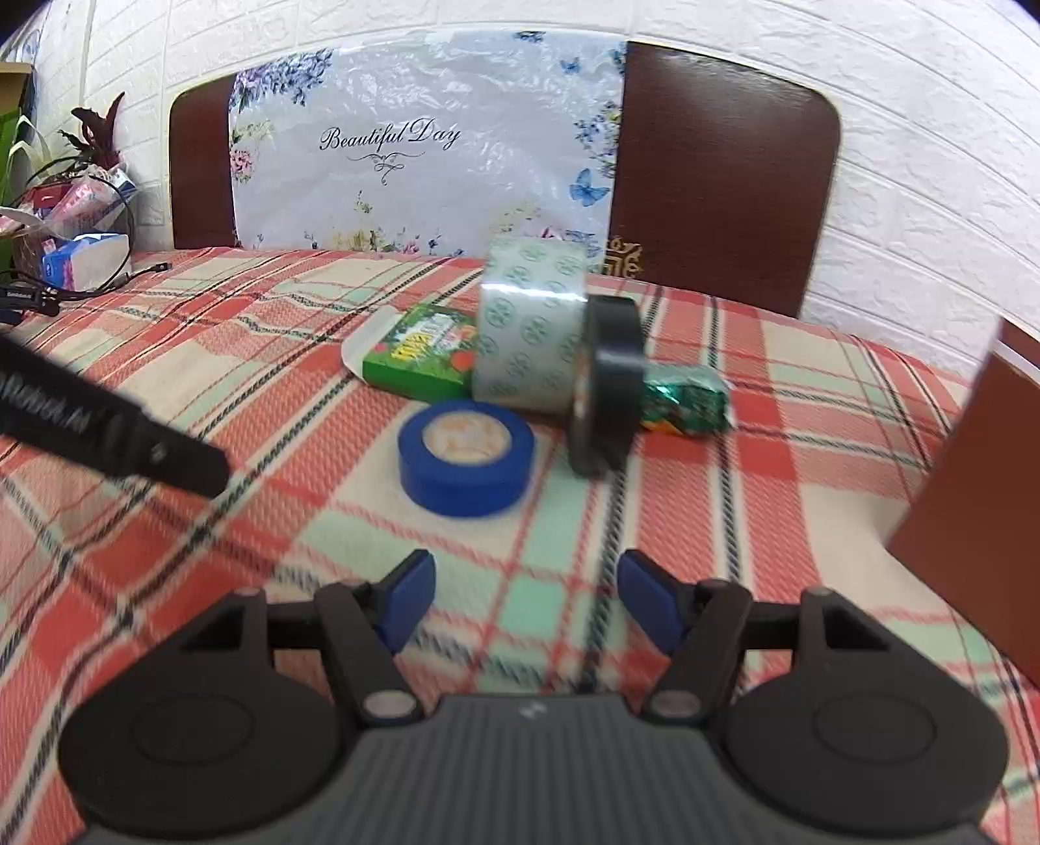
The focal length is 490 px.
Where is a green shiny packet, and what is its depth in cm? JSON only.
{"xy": [686, 403], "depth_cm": 22.0}
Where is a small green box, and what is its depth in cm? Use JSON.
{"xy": [416, 355], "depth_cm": 23.4}
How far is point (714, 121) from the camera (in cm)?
33.7
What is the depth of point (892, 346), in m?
0.418
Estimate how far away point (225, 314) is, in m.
0.315
